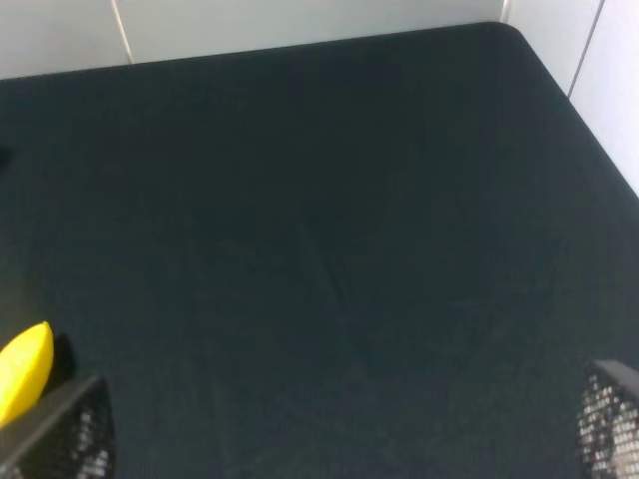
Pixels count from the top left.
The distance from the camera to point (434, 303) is 43 centimeters.
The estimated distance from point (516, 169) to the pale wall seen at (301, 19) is 28 centimeters.
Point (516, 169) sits 52 centimeters from the camera.
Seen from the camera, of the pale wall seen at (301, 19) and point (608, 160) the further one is the pale wall seen at (301, 19).
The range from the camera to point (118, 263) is 46 centimeters.
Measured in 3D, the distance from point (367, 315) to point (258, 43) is 36 centimeters.
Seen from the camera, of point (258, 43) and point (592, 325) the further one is point (258, 43).
